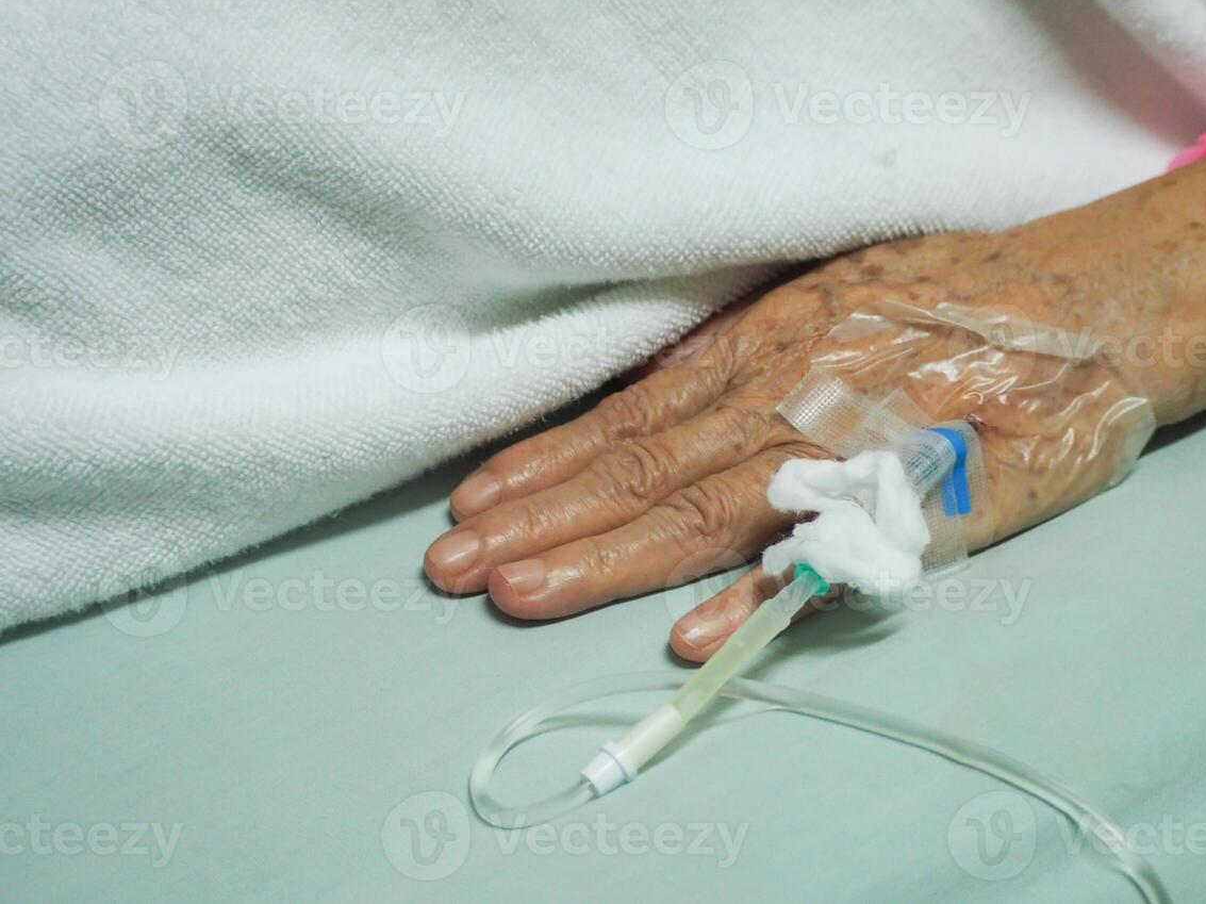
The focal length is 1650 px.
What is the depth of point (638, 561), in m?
0.352
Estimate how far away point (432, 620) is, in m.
0.356
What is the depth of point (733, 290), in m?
0.409
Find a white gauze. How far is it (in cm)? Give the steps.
Pixel: (851, 522)
Opposite edges: (769, 486), (921, 553)
Span in pixels = √((921 - 769)² + (553 - 486)²) = 166 px
Physical span ≈ 3.3 cm
Depth = focal length · physical span / span in pixels = 1650 · 3.3 / 166 = 32.8 cm
